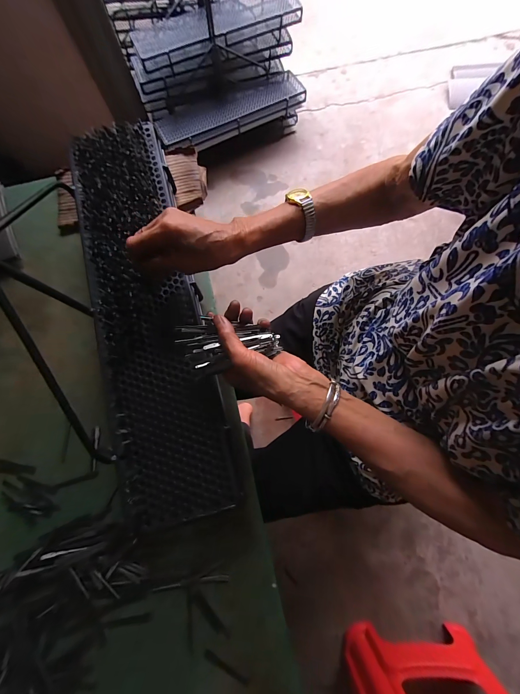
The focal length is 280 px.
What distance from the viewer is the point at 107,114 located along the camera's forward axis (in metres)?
1.136

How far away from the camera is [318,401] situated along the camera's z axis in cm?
28.6

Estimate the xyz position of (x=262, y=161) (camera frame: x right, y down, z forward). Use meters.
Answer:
(0.013, -0.838, 1.249)

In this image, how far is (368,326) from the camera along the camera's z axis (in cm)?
38.9

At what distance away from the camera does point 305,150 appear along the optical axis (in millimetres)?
1249

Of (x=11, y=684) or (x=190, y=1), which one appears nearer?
(x=11, y=684)

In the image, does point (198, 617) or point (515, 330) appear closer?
point (515, 330)

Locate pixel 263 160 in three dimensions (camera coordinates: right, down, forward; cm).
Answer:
(1.5, -84.4, 125.0)

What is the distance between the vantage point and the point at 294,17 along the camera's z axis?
1087 millimetres

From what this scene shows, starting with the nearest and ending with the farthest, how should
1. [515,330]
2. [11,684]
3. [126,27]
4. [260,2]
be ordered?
[515,330] → [11,684] → [260,2] → [126,27]

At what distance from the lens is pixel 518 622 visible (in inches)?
33.63

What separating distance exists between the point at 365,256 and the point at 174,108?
1.063m

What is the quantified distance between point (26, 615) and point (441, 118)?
2.011 meters

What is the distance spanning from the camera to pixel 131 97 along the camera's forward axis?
43.90 inches

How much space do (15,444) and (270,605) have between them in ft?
1.449

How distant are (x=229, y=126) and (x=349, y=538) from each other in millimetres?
1554

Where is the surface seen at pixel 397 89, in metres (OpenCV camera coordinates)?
(0.671, -1.252, 1.346)

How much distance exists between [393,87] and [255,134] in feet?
2.487

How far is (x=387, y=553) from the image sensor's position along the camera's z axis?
86.9cm

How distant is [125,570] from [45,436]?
0.759 ft

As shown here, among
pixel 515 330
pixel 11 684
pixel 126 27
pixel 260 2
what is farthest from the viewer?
pixel 126 27

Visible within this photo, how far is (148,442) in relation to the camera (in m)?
0.354

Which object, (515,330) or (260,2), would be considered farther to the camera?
(260,2)
